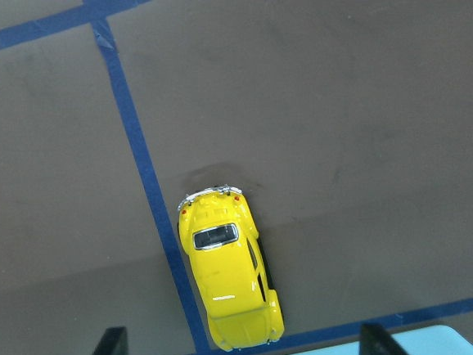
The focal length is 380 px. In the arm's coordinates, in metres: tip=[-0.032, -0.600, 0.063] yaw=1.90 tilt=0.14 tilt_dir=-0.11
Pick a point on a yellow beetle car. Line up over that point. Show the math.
Yellow beetle car: at (217, 229)
Going straight down, the gripper lands at: (240, 283)
Offset right in the image ≈ -0.012 m
Offset up in the image ≈ 0.029 m
Image right, in the arm's axes = (cos(yaw), sin(yaw)) = (cos(1.90), sin(1.90)) = (-0.323, 0.946)
Image up, in the arm's axes = (-sin(yaw), cos(yaw)) = (-0.946, -0.323)
Move = offset right × image right + offset up × image up = -0.012 × (-0.323, 0.946) + 0.029 × (-0.946, -0.323) = (-0.024, -0.021) m
Target = tip + move = (-0.032, -0.600) + (-0.024, -0.021) = (-0.056, -0.621) m
Length of the move = √((-0.024)² + (-0.021)²) = 0.032 m
Already lined up (within 0.02 m)? 0.032 ≥ 0.02, so no
